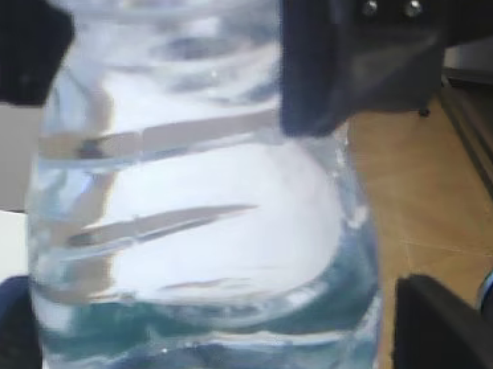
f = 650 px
What's the spacing between the jaw tips and the bottle at (206, 298) (millimetres)? Roughly is fine.
~26 mm
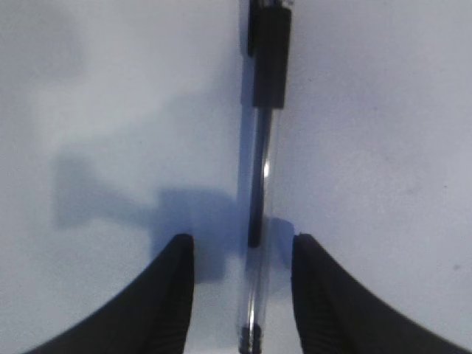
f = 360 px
What's the spacing between the jaw tips and the pen at (269, 15) (millimetres)? Roughly is fine.
~78 mm
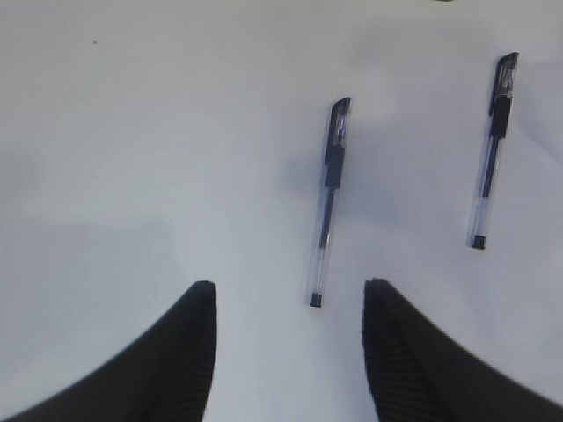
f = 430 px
What's the spacing between the jaw tips and the pen at (335, 151) (millimetres)? Roughly is fine.
~203 mm
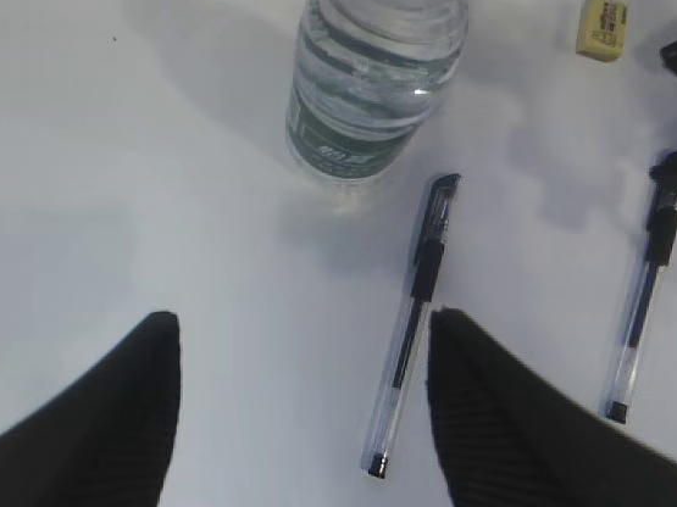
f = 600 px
What's the spacing between the jaw tips and the yellow eraser at (603, 18) (millimetres)? Roughly is fine.
~305 mm
